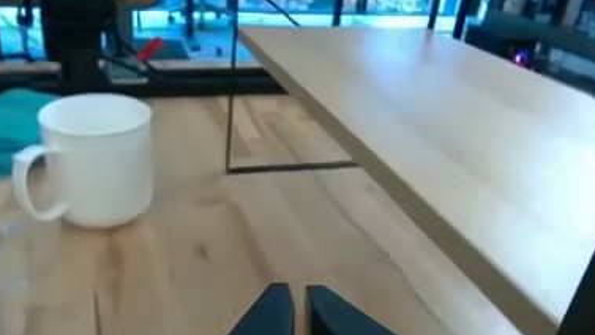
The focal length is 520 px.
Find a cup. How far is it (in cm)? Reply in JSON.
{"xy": [93, 117], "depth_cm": 42.1}
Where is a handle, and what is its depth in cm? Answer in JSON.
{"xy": [30, 154], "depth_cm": 36.2}
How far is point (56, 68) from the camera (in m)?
0.731
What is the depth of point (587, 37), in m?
3.210
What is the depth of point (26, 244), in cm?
40.4
